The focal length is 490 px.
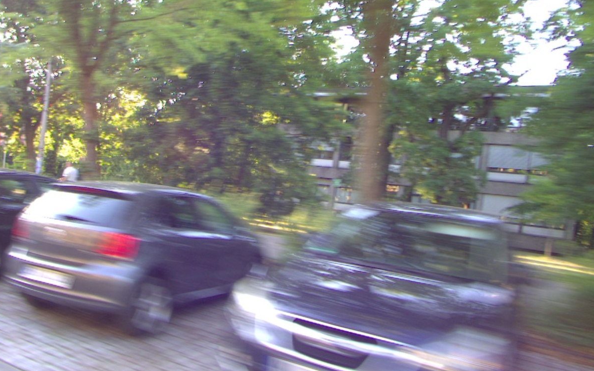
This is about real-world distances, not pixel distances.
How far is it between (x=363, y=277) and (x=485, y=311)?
808mm

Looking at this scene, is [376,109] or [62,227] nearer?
[62,227]

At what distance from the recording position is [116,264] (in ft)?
14.2

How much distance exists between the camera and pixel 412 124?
2951cm

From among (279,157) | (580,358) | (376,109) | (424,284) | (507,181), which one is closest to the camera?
(424,284)

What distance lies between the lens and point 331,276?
351 centimetres

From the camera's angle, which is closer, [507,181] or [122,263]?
[122,263]

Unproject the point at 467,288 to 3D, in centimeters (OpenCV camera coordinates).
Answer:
(116, 69, 353)

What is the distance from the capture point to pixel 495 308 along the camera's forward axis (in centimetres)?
328

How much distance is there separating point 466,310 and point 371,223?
2.34 m

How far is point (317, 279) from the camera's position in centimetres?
347

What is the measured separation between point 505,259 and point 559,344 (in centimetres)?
307

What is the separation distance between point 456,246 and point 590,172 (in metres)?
9.58

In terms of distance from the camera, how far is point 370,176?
786 cm

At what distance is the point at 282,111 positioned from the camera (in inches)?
699

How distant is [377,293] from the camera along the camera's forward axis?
126 inches

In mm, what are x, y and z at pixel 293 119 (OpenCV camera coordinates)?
(-174, -2317, 18214)

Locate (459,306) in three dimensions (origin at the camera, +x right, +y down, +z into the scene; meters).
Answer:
(0.96, 0.70, 3.04)

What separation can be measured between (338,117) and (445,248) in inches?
544

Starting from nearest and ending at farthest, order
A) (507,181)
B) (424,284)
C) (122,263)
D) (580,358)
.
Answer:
1. (424,284)
2. (122,263)
3. (580,358)
4. (507,181)

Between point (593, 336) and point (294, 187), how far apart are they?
39.7 feet

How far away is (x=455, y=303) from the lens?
3.15 metres

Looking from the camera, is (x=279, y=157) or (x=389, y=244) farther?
(x=279, y=157)
